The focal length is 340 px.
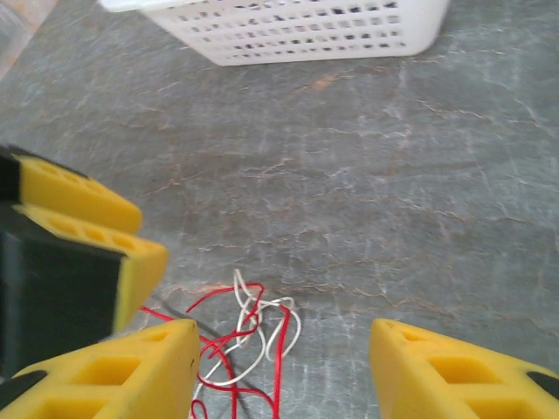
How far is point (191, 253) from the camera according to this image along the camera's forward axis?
0.846 ft

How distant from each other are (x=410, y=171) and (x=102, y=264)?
0.179 metres

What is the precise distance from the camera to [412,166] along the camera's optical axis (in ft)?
0.711

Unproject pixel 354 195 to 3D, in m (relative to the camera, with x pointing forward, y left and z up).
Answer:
(0.225, -0.047, 0.008)

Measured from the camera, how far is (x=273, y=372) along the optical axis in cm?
20.1

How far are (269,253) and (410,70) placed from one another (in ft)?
0.542

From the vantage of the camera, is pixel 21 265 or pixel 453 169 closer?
pixel 21 265

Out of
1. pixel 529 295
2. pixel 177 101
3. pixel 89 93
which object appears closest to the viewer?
pixel 529 295

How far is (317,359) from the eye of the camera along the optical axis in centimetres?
19.5

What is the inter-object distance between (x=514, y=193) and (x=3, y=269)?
9.18 inches

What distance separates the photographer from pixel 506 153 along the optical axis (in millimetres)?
198

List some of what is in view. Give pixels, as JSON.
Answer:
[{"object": "red cable", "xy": [279, 367]}]

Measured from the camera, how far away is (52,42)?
1.659 ft

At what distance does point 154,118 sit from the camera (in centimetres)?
33.9

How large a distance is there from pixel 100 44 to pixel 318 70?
334 millimetres

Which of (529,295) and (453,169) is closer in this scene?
(529,295)

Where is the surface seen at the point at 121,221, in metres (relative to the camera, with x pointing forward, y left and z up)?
(0.190, 0.090, -0.008)

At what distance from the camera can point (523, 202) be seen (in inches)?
7.27
